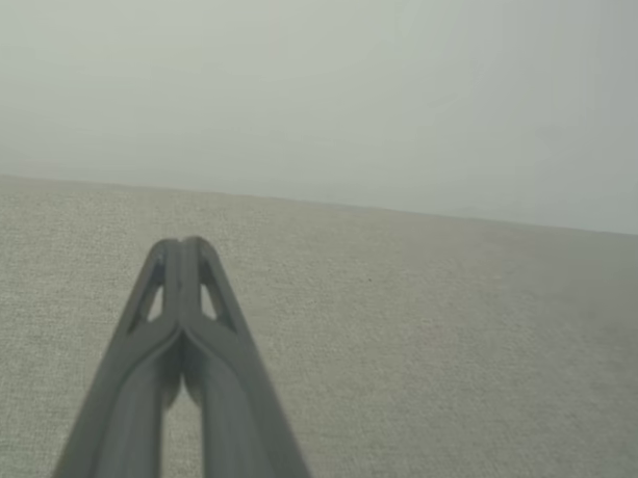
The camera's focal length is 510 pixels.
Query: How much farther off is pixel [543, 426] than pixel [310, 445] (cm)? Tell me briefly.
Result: Subtracting the depth of pixel [310, 445] from that of pixel [543, 426] gives 5.8 cm.
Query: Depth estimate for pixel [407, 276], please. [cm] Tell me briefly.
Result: The depth of pixel [407, 276] is 41.4 cm.
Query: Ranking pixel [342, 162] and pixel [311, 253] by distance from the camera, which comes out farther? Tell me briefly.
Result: Of pixel [342, 162] and pixel [311, 253], the one with the larger depth is pixel [342, 162].
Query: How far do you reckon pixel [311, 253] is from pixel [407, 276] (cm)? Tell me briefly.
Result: The distance from pixel [311, 253] to pixel [407, 276] is 7.3 cm.
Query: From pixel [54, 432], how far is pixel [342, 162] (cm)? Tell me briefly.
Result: The distance from pixel [54, 432] to pixel [342, 162] is 52.9 cm.
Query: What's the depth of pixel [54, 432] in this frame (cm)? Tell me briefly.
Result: Pixel [54, 432] lies at roughly 21.3 cm from the camera.
